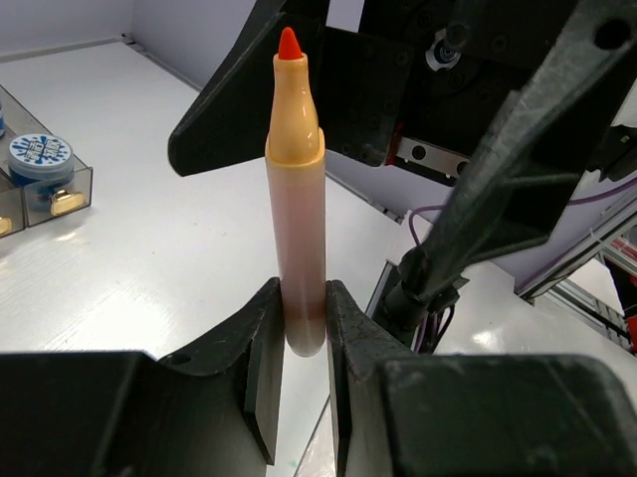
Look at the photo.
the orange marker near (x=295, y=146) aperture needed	1.4cm
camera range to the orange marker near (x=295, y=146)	8.9cm
